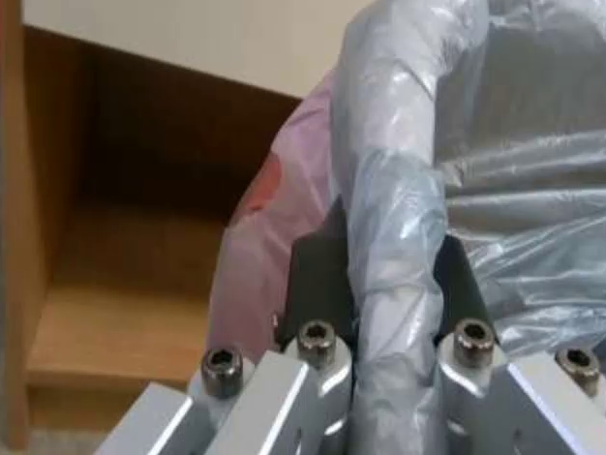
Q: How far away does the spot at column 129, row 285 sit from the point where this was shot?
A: 18.0 inches
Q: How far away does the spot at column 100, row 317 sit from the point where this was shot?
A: 16.7 inches
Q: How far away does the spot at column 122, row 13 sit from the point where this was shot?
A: 10.2 inches
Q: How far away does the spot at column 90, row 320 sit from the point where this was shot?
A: 16.4 inches
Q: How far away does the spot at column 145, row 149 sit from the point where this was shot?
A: 24.3 inches
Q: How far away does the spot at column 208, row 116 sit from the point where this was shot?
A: 23.8 inches
